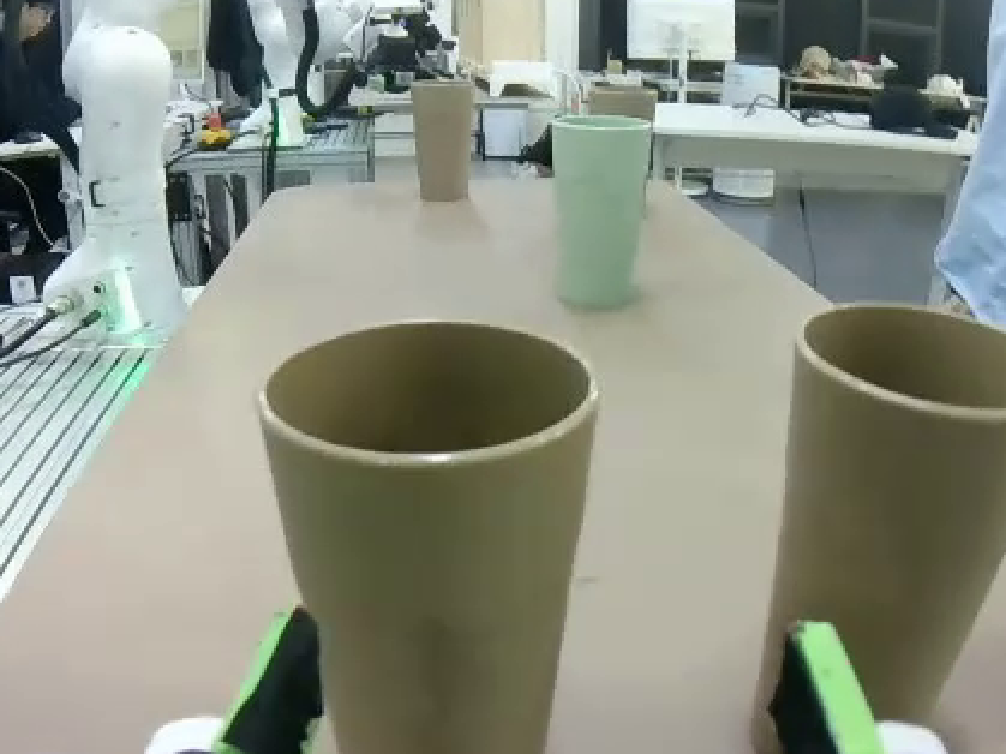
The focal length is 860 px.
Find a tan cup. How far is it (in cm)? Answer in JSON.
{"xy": [423, 577], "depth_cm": 19.2}
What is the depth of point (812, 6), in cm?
583.2
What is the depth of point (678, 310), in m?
0.75
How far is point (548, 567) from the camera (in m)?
0.21
